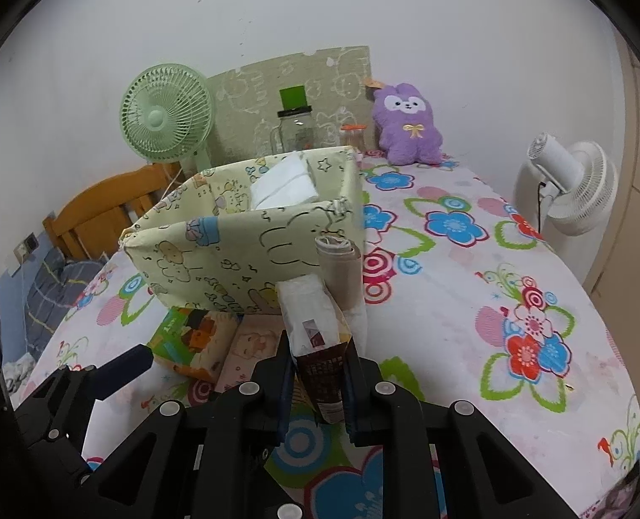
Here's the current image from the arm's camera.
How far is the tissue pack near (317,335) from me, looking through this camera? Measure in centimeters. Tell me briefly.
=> Measured from the camera, the tissue pack near (317,335) is 9.5 cm away.
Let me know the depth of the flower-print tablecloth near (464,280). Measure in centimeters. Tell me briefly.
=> The flower-print tablecloth near (464,280) sits 20.8 cm from the camera.
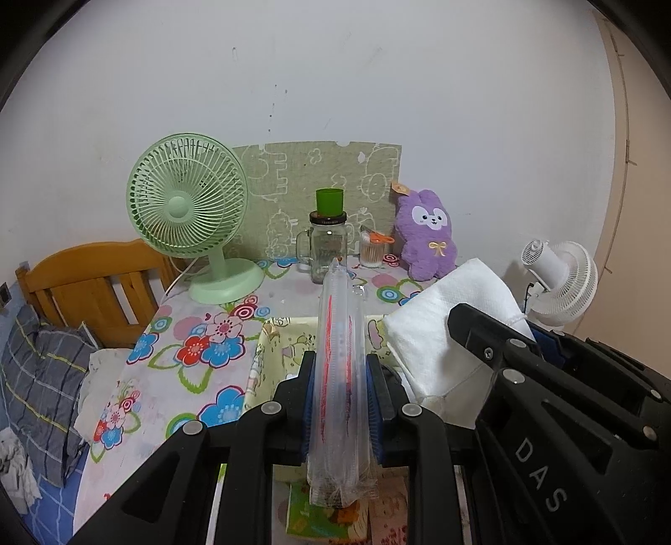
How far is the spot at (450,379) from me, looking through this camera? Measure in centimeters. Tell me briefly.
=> Measured from the camera, the spot at (450,379) is 11.7 cm away.
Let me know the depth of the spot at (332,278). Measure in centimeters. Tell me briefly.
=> The spot at (332,278) sits 11.8 cm from the camera.
